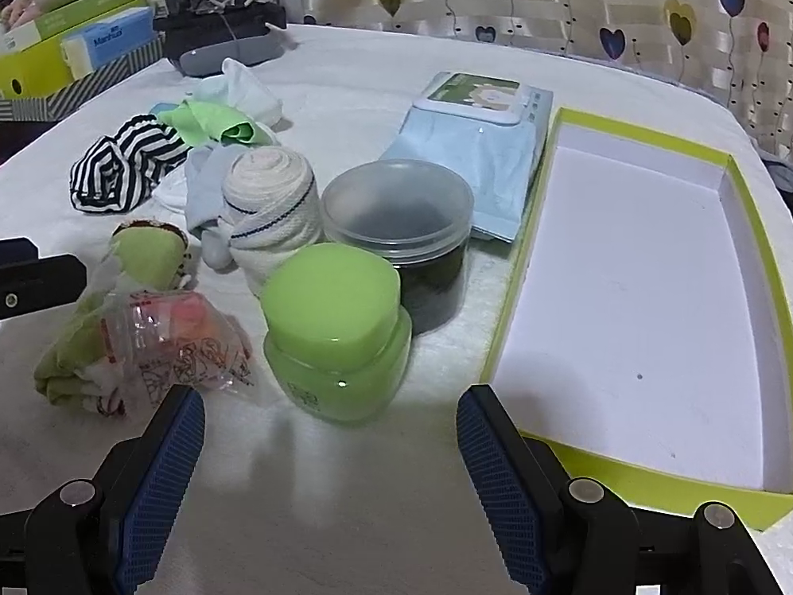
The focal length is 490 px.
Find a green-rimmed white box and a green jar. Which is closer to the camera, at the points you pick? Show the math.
Green-rimmed white box: pixel (645, 348), depth ≈ 20.2 cm
Green jar: pixel (340, 331), depth ≈ 16.4 cm
Comparison: 16.4 < 20.2
Answer: green jar
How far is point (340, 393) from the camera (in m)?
0.177
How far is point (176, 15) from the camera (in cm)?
52.0
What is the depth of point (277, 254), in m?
0.225
